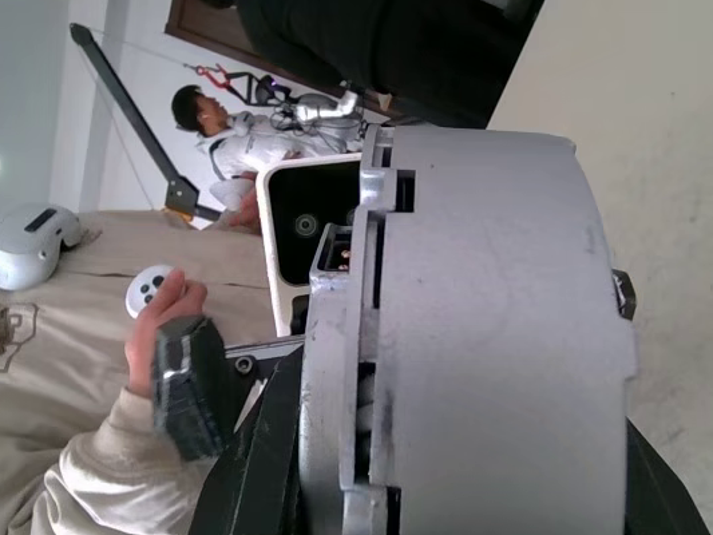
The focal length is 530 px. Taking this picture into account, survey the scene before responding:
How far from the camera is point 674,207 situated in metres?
0.293

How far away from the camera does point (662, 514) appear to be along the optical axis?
0.064 metres

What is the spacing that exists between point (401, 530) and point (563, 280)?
0.035m

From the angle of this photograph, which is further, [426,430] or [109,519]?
[109,519]

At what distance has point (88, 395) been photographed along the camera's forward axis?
577 millimetres

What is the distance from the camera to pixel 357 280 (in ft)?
0.216

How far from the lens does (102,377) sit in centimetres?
59.4

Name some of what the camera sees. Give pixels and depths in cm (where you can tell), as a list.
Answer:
- controller [31, 248]
- person [75, 396]: 57.5 cm

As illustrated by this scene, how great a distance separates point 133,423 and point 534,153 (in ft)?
1.584

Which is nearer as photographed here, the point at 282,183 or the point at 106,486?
the point at 282,183

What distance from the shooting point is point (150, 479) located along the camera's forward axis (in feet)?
1.495

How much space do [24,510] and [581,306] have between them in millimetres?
586

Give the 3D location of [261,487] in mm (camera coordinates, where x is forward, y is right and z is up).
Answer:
(64, -12, -27)

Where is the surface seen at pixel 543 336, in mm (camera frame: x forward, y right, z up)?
(61, 22, -8)

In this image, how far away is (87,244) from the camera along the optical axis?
29.44 inches

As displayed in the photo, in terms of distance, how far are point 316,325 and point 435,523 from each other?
28 millimetres

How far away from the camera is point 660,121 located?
0.329 metres

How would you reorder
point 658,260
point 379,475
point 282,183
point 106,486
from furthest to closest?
1. point 106,486
2. point 658,260
3. point 282,183
4. point 379,475
